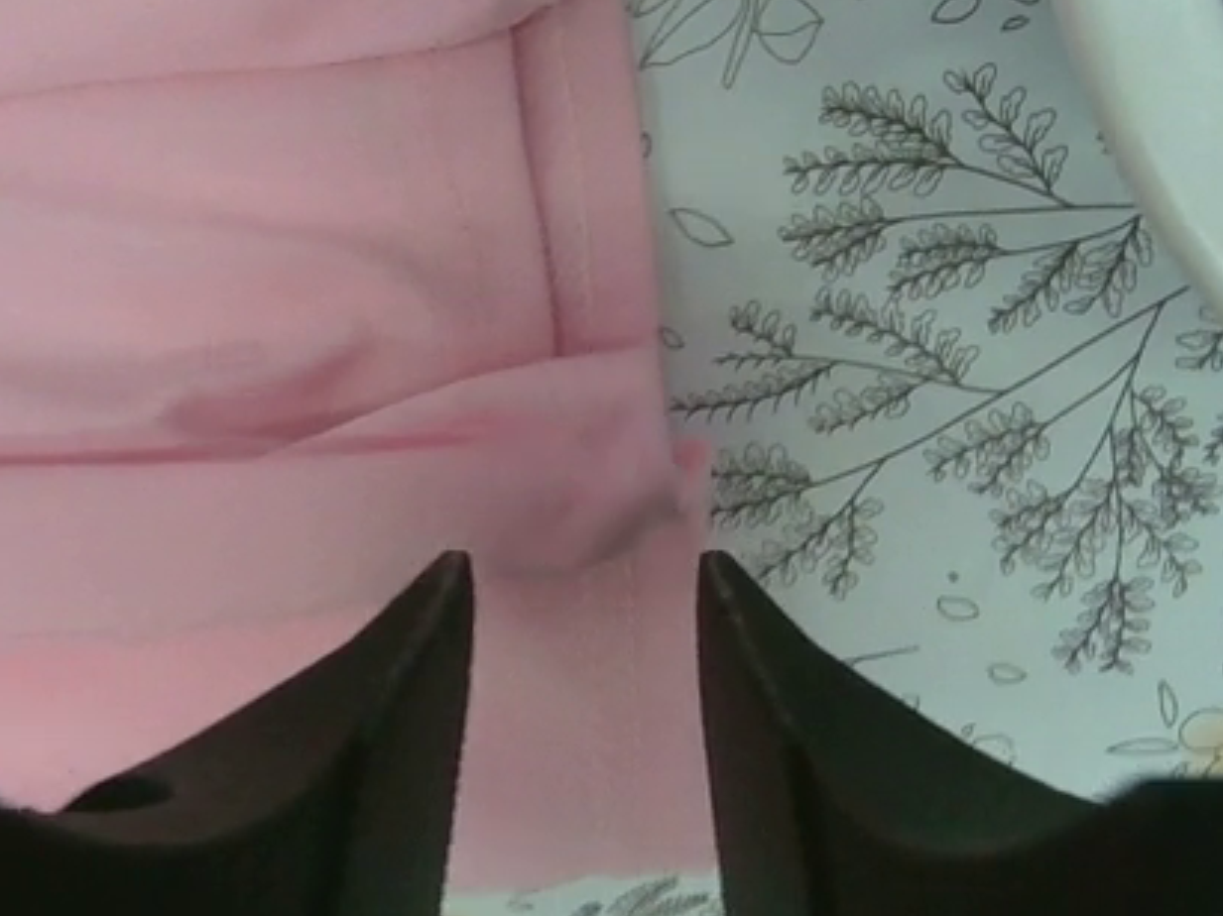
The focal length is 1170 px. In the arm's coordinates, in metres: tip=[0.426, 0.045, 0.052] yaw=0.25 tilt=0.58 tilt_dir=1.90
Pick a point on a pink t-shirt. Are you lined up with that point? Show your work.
Pink t-shirt: at (87, 150)
Where the gripper would land: (596, 496)
Offset right in the image: about -0.077 m
Offset up in the image: about 0.051 m
Image right, in the arm's axes = (cos(yaw), sin(yaw)) = (cos(0.25), sin(0.25)) = (0.969, 0.247)
Image up, in the arm's axes = (-sin(yaw), cos(yaw)) = (-0.247, 0.969)
Move = offset right * image right + offset up * image up = -0.077 * (0.969, 0.247) + 0.051 * (-0.247, 0.969) = (-0.087, 0.030) m
Goal = tip + move = (0.426, 0.045) + (-0.087, 0.030) = (0.339, 0.075) m
Length of the move = sqrt((-0.087)^2 + 0.030^2) = 0.092 m
Lined up (within 0.02 m)? 0.092 >= 0.02, so no
